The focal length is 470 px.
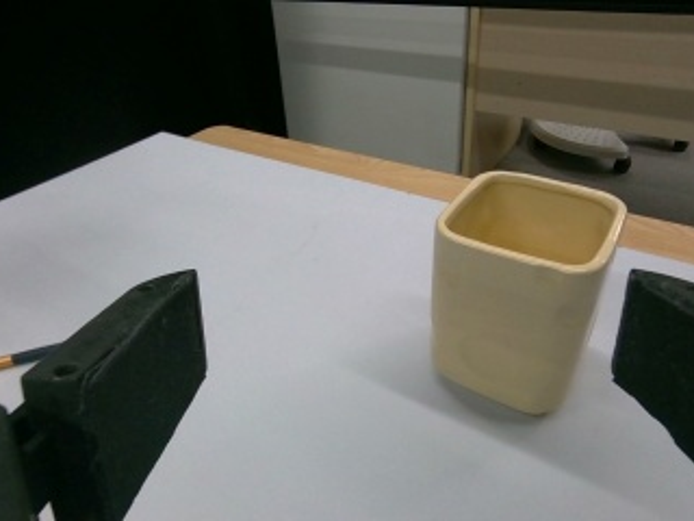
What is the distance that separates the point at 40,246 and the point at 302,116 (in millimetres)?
1523

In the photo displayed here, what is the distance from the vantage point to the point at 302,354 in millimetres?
317

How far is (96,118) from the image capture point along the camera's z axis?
4.342ft

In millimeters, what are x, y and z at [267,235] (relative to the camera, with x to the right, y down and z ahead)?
(-73, -23, 441)

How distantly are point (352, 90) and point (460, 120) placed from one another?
0.416 m

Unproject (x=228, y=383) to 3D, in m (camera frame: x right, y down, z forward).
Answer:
(-0.075, 0.078, 0.303)

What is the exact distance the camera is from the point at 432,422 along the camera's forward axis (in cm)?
26.6

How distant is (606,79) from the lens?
1.237 metres

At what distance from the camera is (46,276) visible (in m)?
0.415

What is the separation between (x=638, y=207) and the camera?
154.7cm

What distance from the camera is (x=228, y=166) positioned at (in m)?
0.574

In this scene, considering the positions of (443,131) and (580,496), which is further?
(443,131)

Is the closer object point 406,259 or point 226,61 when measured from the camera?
point 406,259

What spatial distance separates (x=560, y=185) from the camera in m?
0.258

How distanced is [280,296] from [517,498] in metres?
0.214

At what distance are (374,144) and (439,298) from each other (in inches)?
61.86

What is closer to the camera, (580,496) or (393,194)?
(580,496)

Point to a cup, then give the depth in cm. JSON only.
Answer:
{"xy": [525, 287], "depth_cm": 20.9}
